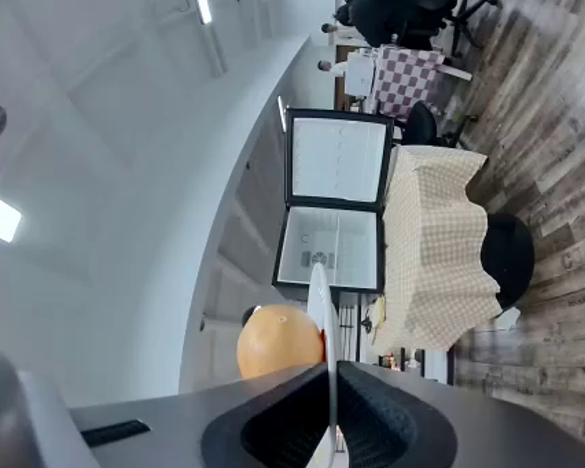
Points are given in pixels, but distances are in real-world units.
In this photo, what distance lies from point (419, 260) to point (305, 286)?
1.616 feet

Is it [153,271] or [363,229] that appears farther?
[153,271]

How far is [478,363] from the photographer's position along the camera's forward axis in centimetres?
78.2

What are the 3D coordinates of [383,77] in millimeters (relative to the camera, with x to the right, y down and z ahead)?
(666, -1300, 1392)

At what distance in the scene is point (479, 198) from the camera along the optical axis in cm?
105.3

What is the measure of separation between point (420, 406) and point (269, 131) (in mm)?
5457

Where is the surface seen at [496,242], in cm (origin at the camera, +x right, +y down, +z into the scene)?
(106.8, 1.2, 77.6)

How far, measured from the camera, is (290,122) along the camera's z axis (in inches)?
34.64

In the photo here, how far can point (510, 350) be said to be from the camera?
0.586 metres

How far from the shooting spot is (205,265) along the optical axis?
1993 mm

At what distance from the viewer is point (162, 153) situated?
278.7cm

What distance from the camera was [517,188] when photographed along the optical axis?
72.2 centimetres

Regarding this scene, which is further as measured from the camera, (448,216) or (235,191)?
(235,191)

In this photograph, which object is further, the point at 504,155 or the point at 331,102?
the point at 331,102

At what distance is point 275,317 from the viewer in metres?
0.126

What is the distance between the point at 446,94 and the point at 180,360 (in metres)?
3.494

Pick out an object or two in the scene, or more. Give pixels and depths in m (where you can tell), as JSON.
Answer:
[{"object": "open fridge", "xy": [335, 209], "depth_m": 1.004}, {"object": "white plate", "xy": [317, 312]}]

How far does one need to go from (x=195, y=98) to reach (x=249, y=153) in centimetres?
194.0
